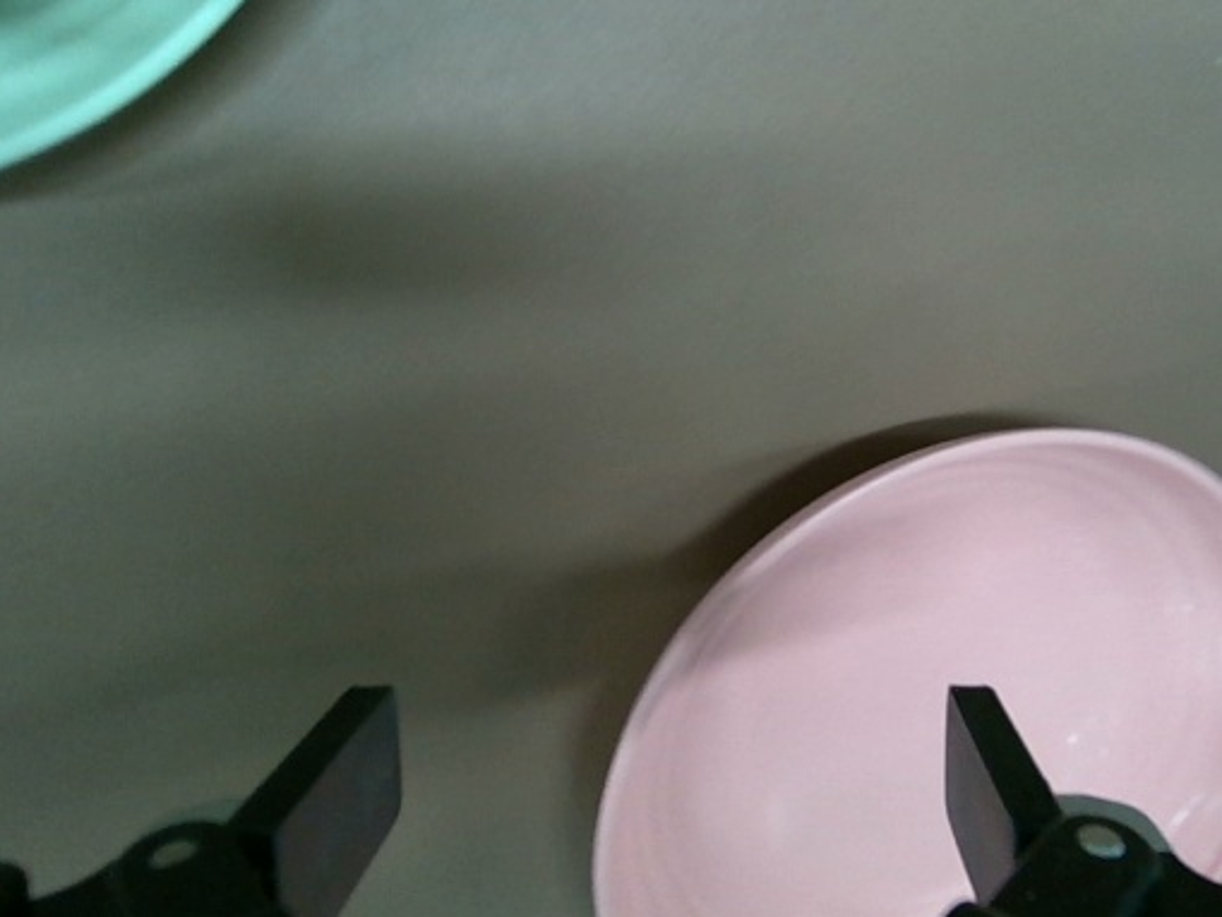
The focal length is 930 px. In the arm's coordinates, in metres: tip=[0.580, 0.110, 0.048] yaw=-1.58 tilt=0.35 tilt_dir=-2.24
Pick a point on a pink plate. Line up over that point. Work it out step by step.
Pink plate: at (990, 661)
Going straight down, the gripper lands at: (620, 557)
Error right in the picture ≈ 0.099 m
Error up in the picture ≈ -0.048 m
Picture right, in the arm's axes = (cos(yaw), sin(yaw)) = (cos(-1.58), sin(-1.58)) = (-0.009, -1.000)
Picture up, in the arm's axes = (-sin(yaw), cos(yaw)) = (1.000, -0.009)
Move = error right × picture right + error up × picture up = 0.099 × (-0.009, -1.000) + (-0.048) × (1.000, -0.009) = (-0.049, -0.099) m
Target = tip + move = (0.580, 0.110) + (-0.049, -0.099) = (0.531, 0.011) m
Length of the move = √((-0.049)² + (-0.099)²) = 0.110 m
Lined up before the move (within 0.02 m)? 0.110 ≥ 0.02, so no
